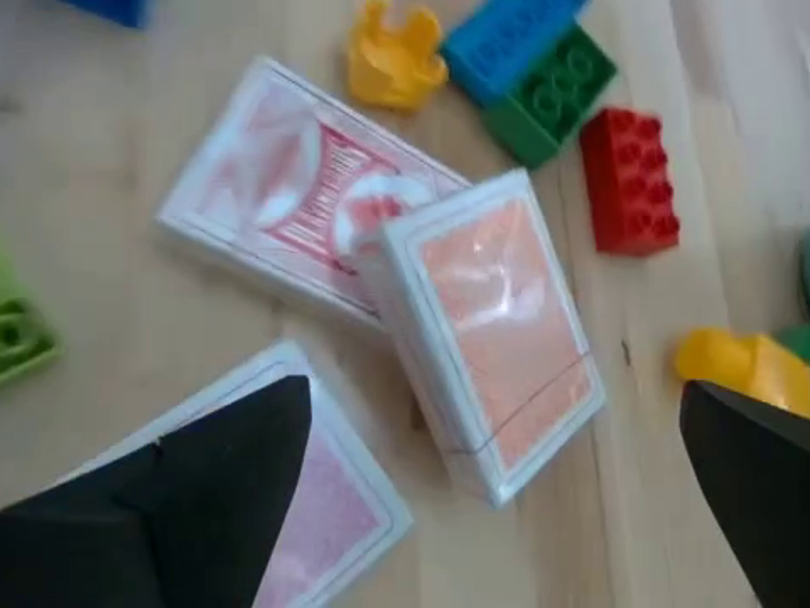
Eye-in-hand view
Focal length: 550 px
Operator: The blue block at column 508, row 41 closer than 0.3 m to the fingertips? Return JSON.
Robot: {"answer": true}
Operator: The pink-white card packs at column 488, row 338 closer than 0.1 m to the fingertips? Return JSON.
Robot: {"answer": true}
